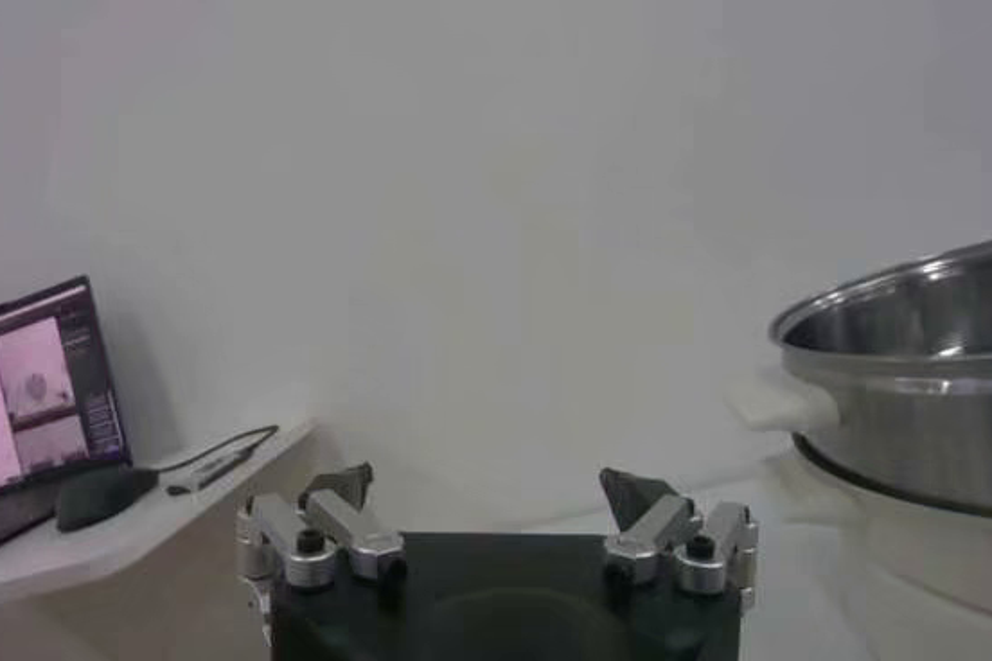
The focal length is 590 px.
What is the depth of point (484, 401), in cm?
70.5
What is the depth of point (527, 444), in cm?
70.3
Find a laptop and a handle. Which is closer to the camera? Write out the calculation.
Laptop: pixel (2, 379), depth: about 77.0 cm
Handle: pixel (777, 403), depth: about 33.9 cm
Comparison: 33.9 < 77.0
Answer: handle
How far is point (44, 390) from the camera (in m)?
0.753
